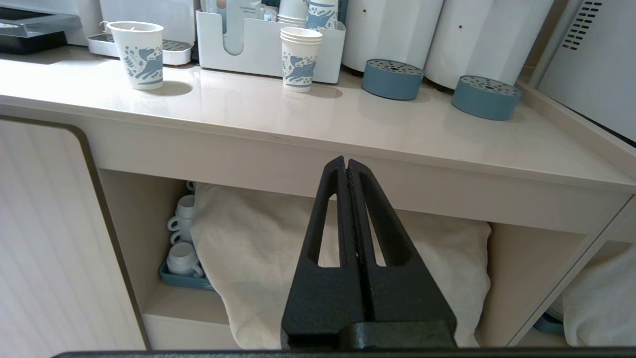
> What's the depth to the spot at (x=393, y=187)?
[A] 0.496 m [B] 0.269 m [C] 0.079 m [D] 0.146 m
A
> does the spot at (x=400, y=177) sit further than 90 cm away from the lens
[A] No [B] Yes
A
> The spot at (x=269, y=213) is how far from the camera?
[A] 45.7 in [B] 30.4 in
B
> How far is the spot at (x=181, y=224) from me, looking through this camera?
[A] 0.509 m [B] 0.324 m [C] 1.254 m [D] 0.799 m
D
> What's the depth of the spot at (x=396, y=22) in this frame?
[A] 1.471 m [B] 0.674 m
B
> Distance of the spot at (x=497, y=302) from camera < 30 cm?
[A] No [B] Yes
A
